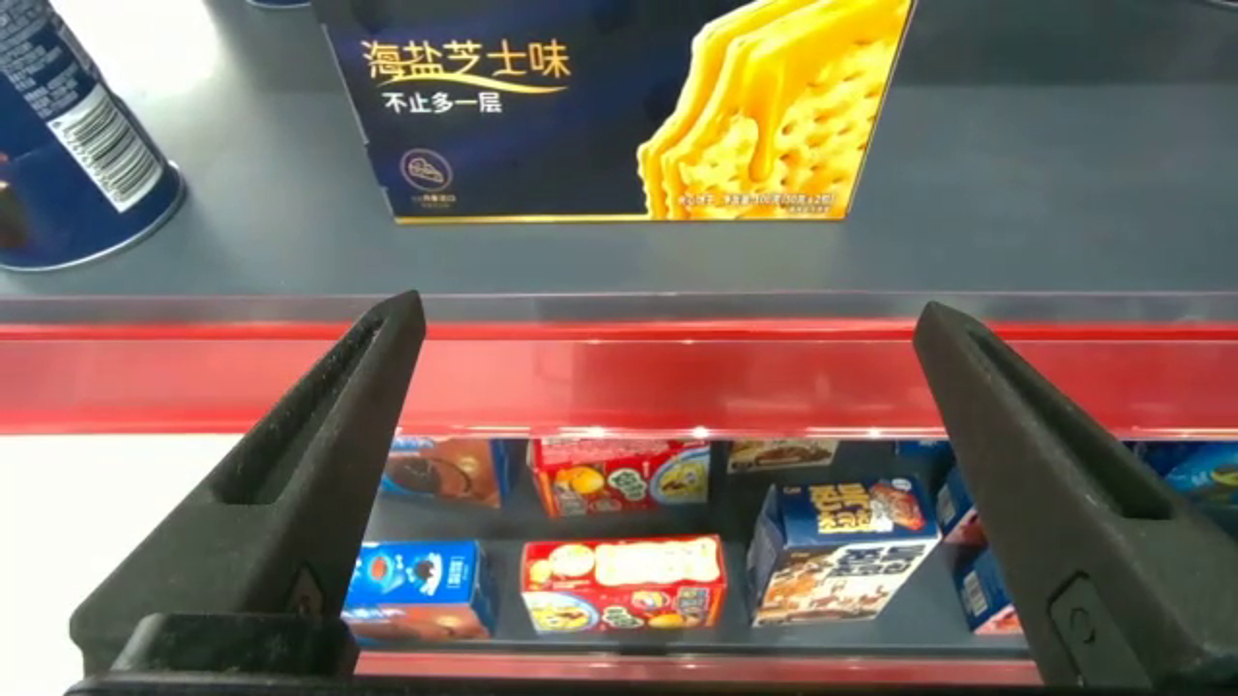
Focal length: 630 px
> The can located at (91, 184) or the red box located at (608, 582), which one's closer?
The can
> wondering how long the red box located at (608, 582) is
In cm, please. No need to be exact.
15cm
> What depth would a depth sensor at the camera report for the dark blue cracker box located at (422, 582)? In cm, please. No need to be exact.
46cm
> What distance separates the dark blue cracker box located at (422, 582) from the red box located at (608, 582)? In cm, please. No need to be exact.
13cm
